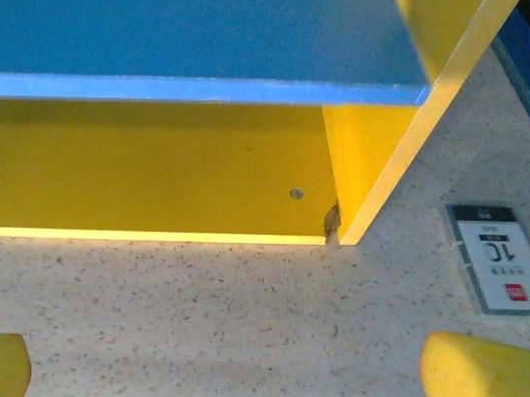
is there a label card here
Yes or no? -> yes
